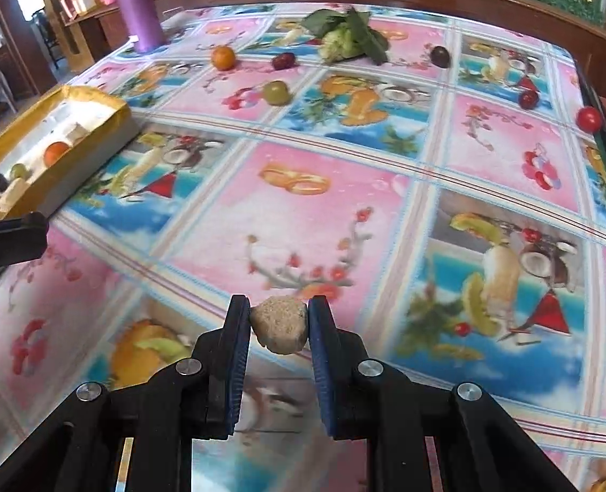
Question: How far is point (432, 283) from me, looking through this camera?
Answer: 17.6 cm

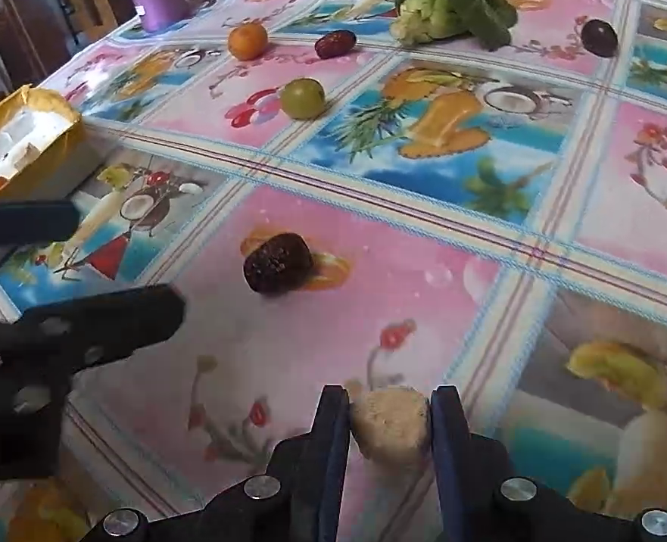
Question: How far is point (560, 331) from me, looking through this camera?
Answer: 14.4 cm

